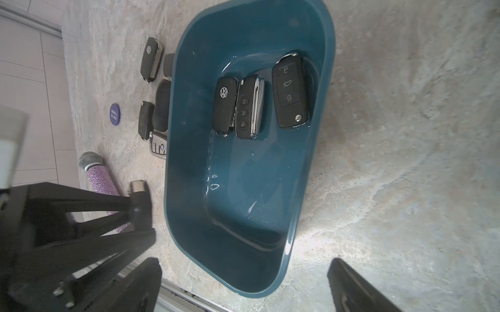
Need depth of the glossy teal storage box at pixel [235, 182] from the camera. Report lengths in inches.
around 9.5 in
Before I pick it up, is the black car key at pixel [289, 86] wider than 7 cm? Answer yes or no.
no
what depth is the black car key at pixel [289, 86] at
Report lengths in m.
around 0.175 m
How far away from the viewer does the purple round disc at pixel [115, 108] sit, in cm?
around 43.1 cm
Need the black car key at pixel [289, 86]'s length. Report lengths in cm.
around 6.8 cm
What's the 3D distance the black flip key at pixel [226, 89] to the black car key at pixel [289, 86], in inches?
around 3.1 in
